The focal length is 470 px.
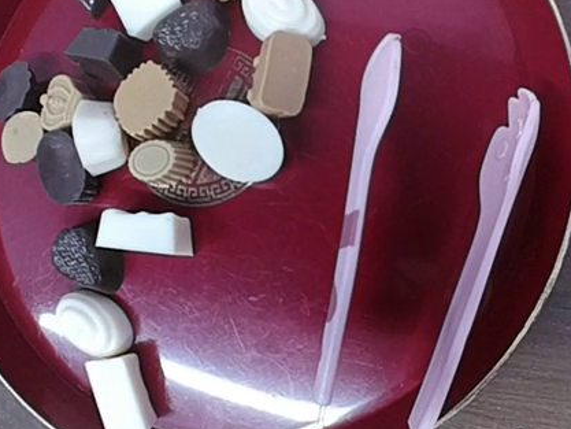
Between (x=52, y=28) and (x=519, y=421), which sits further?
(x=52, y=28)

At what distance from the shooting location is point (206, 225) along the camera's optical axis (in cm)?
19.3

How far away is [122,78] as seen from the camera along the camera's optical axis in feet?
0.613

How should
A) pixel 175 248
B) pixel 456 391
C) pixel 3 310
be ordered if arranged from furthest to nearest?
pixel 3 310 → pixel 175 248 → pixel 456 391

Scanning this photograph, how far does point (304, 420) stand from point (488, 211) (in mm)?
112

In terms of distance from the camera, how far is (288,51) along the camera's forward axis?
171mm

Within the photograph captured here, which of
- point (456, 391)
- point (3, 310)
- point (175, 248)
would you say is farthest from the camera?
point (3, 310)

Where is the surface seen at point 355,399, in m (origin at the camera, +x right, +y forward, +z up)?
(0.027, 0.179, -0.076)

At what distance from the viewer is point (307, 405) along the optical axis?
18.2 cm

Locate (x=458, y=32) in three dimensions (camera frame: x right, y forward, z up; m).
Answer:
(0.071, 0.175, 0.077)

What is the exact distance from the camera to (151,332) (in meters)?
0.196

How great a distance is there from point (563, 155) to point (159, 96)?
0.158 meters

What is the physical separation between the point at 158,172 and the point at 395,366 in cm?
12.2

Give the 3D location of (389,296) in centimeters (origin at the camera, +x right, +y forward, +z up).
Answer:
(4.1, 17.8, -3.3)

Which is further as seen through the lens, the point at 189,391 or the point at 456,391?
the point at 189,391

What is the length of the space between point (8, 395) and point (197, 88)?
19.3 cm

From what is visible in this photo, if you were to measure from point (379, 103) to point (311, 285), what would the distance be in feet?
0.265

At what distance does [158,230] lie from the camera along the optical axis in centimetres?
17.5

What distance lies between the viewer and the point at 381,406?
174 mm

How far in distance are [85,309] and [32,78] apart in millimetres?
109

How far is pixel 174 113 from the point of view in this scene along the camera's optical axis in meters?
0.180

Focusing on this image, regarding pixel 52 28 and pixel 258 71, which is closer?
pixel 258 71

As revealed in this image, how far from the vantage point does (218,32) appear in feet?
0.599
